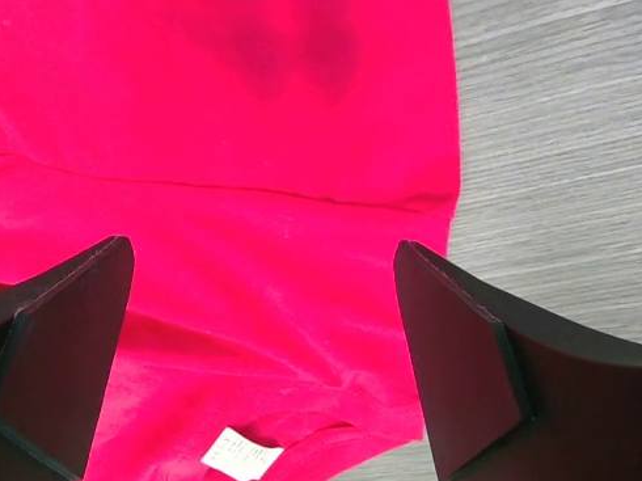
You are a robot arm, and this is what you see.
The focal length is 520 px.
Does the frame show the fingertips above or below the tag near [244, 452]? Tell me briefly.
The fingertips appear above the tag near [244, 452] in the frame.
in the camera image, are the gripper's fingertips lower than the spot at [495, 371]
No.
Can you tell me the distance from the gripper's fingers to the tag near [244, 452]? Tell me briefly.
The distance separating the tag near [244, 452] from the fingertips is 17.8 centimeters.
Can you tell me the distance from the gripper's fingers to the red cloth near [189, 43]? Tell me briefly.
The distance separating the red cloth near [189, 43] from the fingertips is 8.9 centimeters.
